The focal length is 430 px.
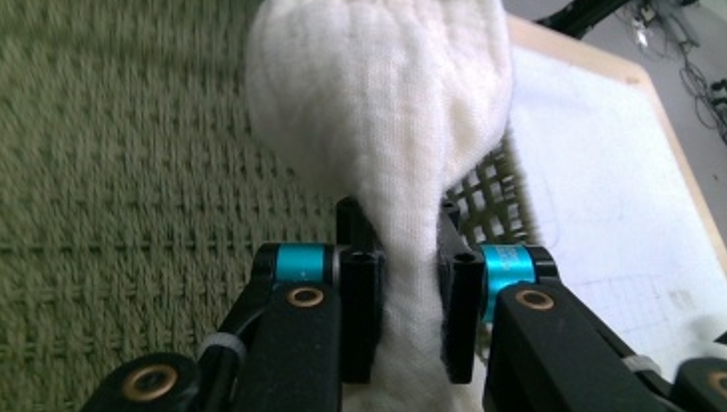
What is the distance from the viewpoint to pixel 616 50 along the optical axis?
92.92 inches

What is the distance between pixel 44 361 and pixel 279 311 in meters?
0.159

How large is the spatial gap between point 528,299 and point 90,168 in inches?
8.13

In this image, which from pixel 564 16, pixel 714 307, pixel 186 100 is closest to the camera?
pixel 186 100

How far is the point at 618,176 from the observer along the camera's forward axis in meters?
0.505

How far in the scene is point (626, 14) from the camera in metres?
2.660

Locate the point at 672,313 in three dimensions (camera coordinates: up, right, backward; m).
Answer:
(-0.114, 0.328, -0.463)

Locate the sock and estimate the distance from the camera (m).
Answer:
(389, 90), 0.095 m

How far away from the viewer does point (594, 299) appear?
395mm

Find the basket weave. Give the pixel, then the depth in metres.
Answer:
(80, 170), 0.199 metres

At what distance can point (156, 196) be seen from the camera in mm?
213

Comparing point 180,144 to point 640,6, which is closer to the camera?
point 180,144

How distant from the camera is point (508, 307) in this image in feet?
0.230

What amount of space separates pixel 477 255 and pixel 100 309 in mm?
174

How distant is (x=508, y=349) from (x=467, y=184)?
0.147 metres

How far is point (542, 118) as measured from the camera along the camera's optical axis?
0.457 m

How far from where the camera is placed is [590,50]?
60.6cm

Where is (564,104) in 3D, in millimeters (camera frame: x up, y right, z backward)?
(115, 227, -495)

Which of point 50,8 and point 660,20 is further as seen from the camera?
point 660,20
